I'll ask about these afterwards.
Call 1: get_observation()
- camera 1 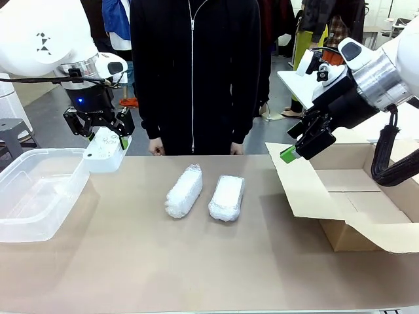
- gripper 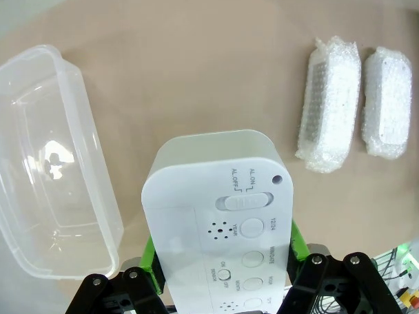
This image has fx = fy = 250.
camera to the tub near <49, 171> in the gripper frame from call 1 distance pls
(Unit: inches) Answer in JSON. {"result_in": 14.8}
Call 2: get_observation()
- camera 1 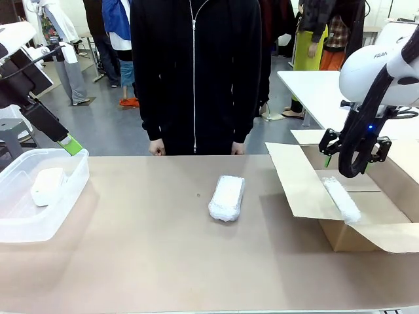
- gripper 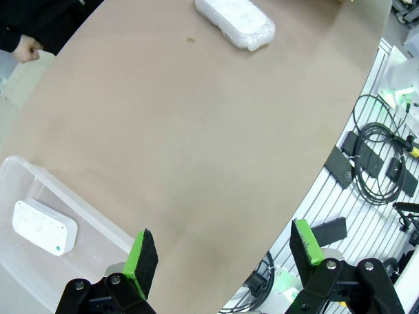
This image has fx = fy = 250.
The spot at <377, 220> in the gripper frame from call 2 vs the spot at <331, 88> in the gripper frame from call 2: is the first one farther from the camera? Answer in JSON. {"result": true}
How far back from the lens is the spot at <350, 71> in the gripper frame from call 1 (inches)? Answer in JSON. {"result_in": 10.8}
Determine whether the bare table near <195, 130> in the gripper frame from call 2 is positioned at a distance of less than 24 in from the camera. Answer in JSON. {"result": true}
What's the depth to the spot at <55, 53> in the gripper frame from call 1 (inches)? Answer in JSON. {"result_in": 9.6}
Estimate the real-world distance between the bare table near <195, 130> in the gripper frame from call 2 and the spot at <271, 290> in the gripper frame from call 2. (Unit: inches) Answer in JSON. {"result_in": 17.7}
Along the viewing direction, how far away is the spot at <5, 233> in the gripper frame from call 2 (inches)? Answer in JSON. {"result_in": 14.8}
